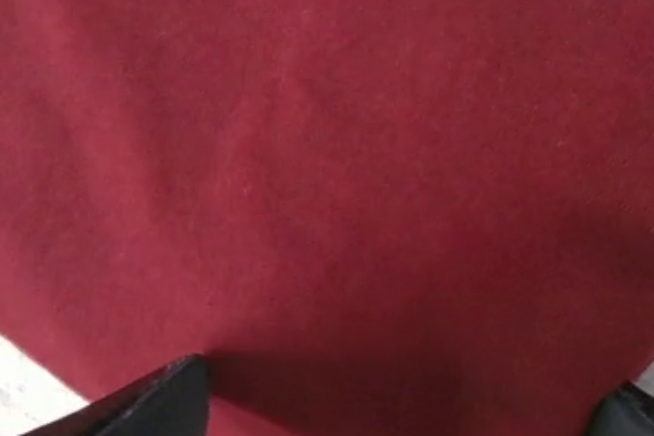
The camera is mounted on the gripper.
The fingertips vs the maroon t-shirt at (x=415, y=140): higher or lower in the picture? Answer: lower
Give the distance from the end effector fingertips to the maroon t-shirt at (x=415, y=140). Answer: about 53 millimetres
